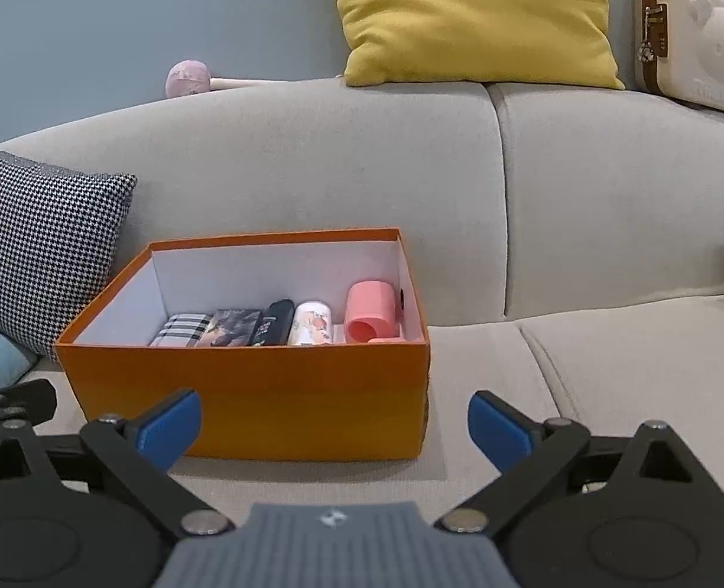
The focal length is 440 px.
**Find the orange box. Give the pixel, then the depth in millimeters. Don't guess: give 'skip' if it isn't shown.**
x=249, y=393, 289mm

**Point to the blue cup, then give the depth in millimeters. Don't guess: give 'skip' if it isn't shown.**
skip

**For this image, determine the depth of the pink cup. Give it in millimeters. A rough figure will do. Don't guess: give 'skip' if it isn't shown.**
436

**Give the pixel coordinates of the plaid case. Don't guess: give 'skip' if it isn't shown.**
x=183, y=329

**Report the depth value at the point at x=569, y=2. Give it in millimeters. A rough figure will do.**
467

